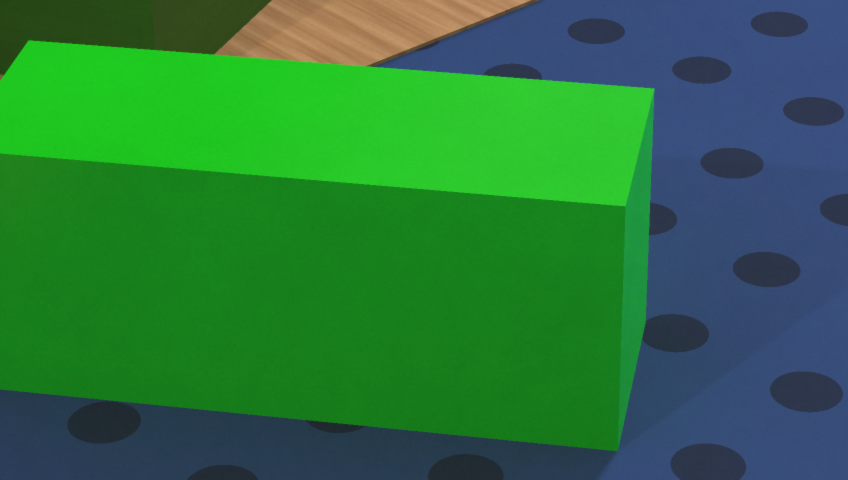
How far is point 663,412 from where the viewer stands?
550mm

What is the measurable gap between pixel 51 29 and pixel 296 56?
0.065m

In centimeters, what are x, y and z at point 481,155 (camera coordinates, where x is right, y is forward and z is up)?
(1.2, 52.6, 1.7)

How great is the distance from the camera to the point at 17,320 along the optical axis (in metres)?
0.550

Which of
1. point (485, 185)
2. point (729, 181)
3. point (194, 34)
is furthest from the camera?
point (194, 34)

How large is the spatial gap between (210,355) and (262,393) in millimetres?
14

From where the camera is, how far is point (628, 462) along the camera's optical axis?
0.535 m

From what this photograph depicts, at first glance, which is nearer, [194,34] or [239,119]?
[239,119]

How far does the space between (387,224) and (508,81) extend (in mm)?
51

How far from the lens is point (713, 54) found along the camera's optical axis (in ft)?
2.265

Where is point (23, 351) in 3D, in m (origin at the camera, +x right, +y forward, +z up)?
(-0.084, 0.554, -0.023)

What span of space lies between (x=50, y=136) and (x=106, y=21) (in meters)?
0.130

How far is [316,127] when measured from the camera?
537mm

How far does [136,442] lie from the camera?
0.543 meters

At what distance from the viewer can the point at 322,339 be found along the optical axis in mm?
538

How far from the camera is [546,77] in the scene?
680 mm

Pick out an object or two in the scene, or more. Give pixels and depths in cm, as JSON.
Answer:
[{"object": "block", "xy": [324, 241], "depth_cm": 52.6}]

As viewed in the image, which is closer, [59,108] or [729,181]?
[59,108]
